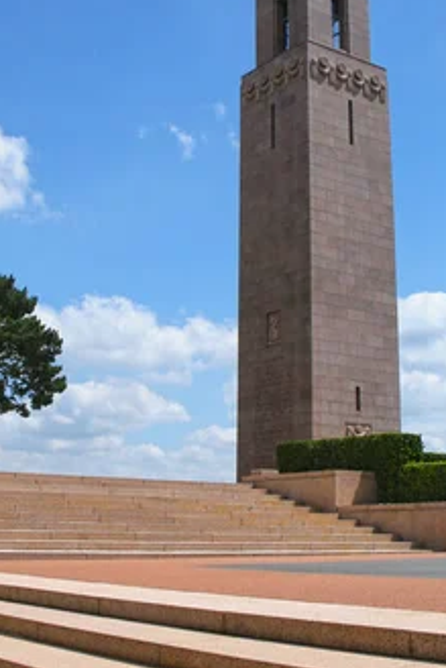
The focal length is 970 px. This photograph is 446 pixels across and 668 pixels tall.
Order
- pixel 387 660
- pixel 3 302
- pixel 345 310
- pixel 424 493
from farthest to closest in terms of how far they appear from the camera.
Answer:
1. pixel 3 302
2. pixel 345 310
3. pixel 424 493
4. pixel 387 660

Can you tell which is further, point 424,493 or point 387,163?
point 387,163

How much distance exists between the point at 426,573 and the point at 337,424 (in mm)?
17613

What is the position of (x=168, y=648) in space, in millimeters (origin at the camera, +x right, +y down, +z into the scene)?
(-308, 1762, 5449)

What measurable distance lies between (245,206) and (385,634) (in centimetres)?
2712

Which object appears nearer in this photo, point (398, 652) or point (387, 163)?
point (398, 652)

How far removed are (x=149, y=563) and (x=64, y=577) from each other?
10.9 ft

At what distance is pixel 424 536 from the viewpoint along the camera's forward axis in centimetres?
1955

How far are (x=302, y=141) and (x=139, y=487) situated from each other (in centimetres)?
1420

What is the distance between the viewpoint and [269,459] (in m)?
29.3

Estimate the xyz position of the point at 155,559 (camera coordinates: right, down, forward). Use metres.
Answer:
(-0.98, 3.29, 14.22)

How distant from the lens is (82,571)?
35.6 ft

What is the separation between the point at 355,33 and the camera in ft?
107

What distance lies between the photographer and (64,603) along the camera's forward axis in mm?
7669

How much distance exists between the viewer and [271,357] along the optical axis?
29.7 meters

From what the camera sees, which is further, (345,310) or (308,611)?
(345,310)

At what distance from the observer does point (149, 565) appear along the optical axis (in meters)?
12.4

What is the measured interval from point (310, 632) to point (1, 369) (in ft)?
100

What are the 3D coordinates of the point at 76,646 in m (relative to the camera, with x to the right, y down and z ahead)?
(-0.95, 2.03, 6.30)

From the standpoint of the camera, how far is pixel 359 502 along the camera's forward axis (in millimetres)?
21754

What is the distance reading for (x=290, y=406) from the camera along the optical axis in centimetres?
2875

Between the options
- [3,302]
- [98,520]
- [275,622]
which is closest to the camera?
[275,622]

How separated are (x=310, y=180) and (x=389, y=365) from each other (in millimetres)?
6223
